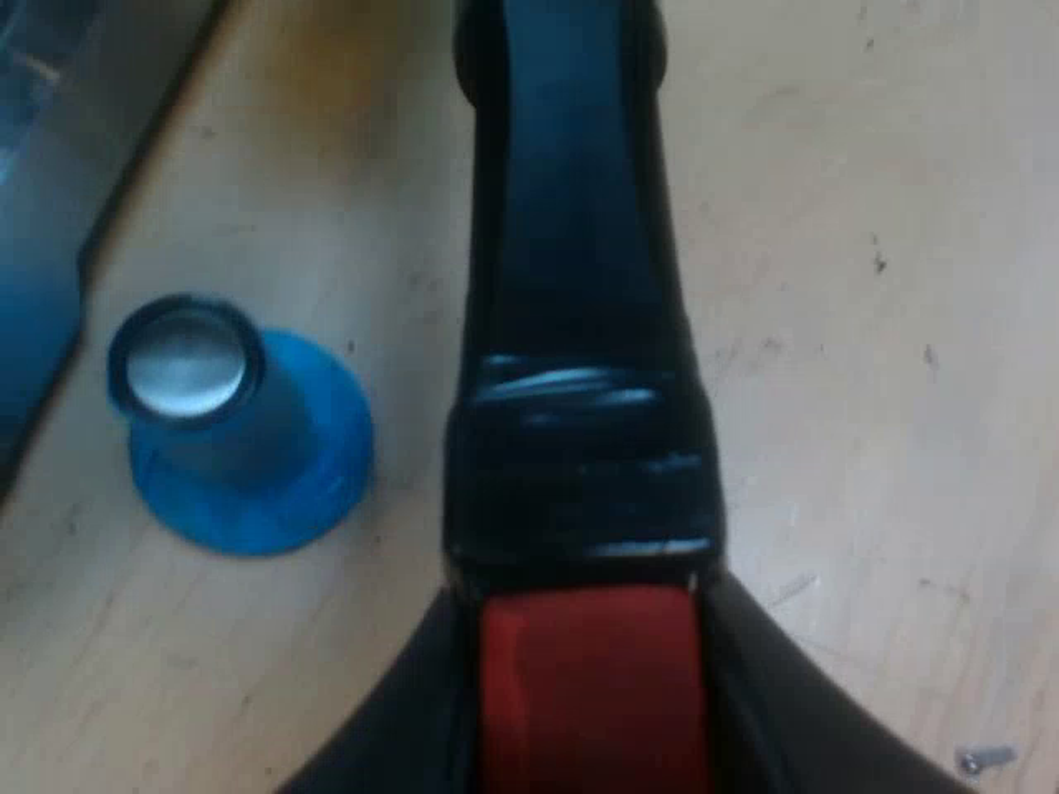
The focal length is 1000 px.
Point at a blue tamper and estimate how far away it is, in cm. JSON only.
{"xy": [232, 430], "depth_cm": 16.7}
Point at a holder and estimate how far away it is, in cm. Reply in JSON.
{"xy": [258, 452], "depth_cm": 18.5}
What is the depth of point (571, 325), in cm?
10.2
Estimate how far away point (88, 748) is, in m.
0.213
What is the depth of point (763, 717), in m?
0.084
